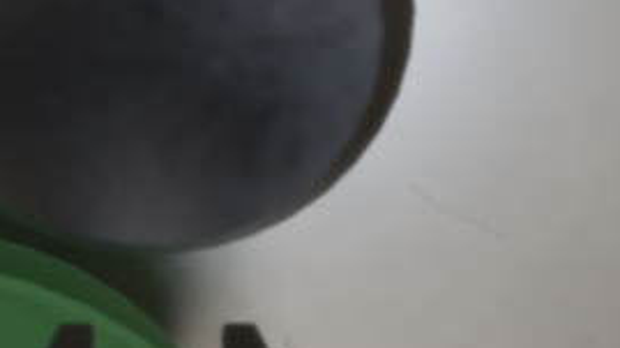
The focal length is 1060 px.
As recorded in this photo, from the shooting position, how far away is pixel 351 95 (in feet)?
0.345

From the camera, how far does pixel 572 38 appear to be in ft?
0.837

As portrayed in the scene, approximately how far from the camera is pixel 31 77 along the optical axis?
0.100 meters

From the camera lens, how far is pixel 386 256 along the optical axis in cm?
28.0

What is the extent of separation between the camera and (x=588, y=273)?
0.950 ft

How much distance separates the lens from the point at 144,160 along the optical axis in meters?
0.106
